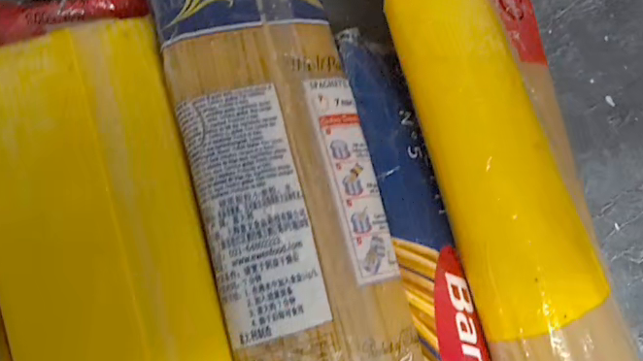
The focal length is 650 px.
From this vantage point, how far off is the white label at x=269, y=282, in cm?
about 23.4 centimeters
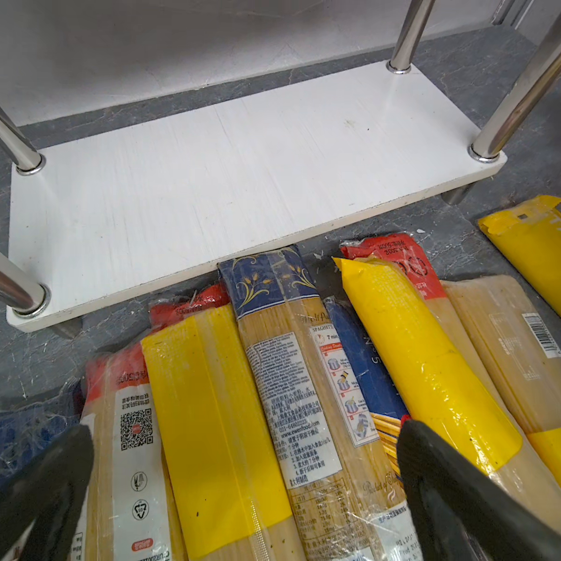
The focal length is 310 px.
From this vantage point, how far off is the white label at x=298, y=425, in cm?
about 20.9 centimeters
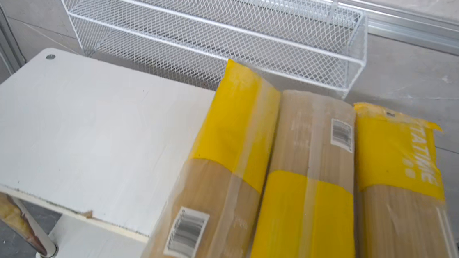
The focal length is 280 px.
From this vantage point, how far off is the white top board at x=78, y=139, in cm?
about 30.2 centimeters
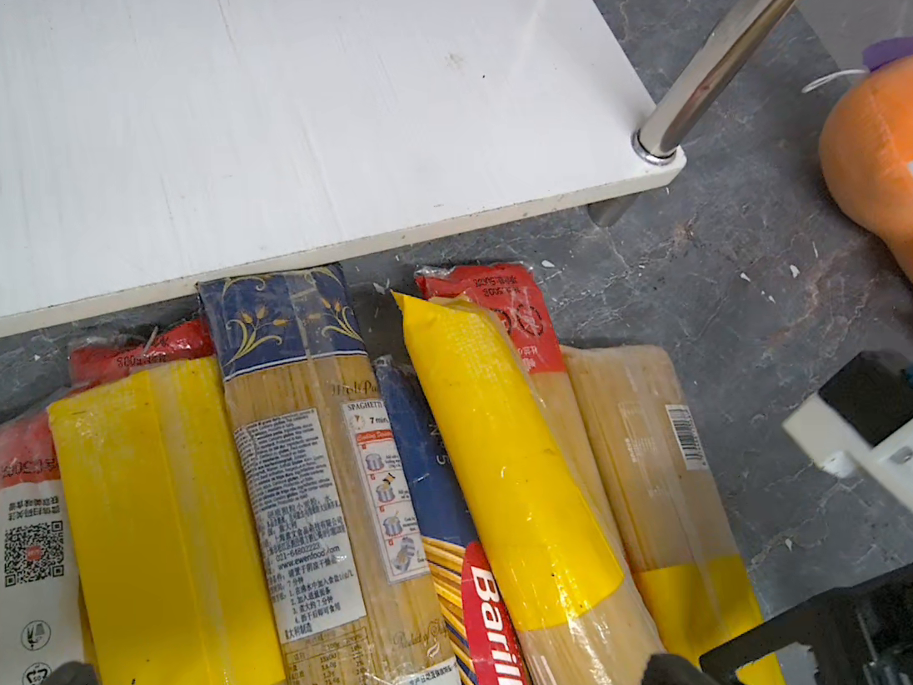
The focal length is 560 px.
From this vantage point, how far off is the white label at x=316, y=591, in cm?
about 23.2 centimeters
